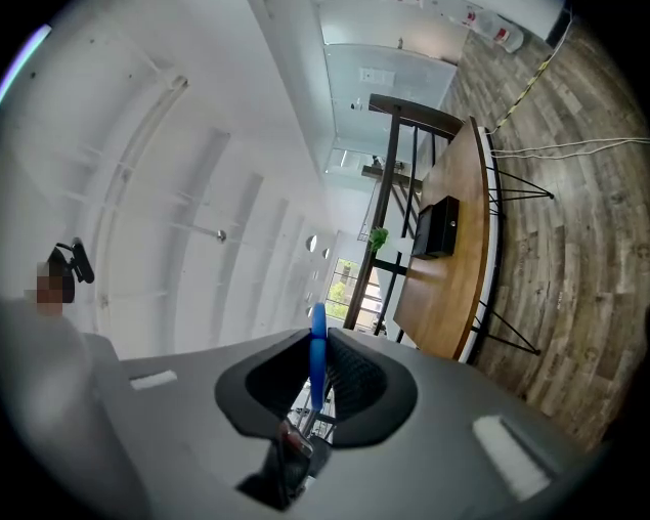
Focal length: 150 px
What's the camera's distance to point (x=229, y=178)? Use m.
around 2.632 m
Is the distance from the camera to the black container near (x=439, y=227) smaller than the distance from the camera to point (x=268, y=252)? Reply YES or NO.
YES
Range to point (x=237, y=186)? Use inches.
around 116.7 in
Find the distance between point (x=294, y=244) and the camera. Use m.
around 6.134 m
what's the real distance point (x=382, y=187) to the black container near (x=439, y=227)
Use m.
around 0.650 m
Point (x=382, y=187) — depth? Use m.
around 1.109 m
